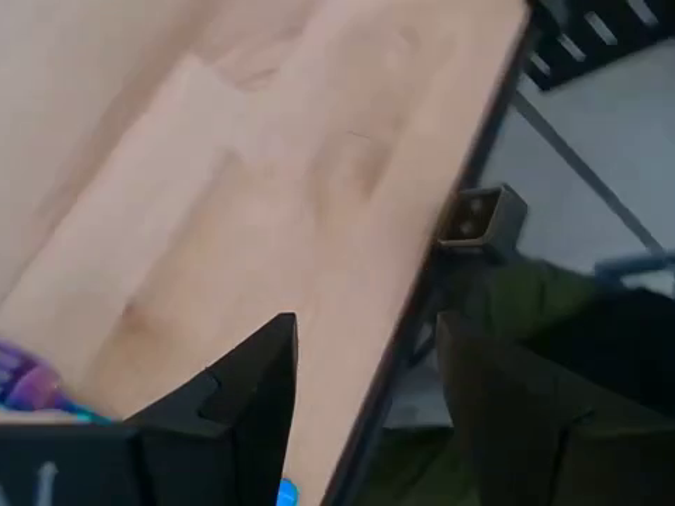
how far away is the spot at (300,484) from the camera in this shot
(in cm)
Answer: 25.7
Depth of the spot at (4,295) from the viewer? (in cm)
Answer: 20.0
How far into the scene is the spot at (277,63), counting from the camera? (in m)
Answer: 0.278
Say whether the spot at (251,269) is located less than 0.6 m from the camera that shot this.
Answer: yes
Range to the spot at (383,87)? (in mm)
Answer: 316
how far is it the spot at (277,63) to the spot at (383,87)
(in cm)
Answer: 7.8
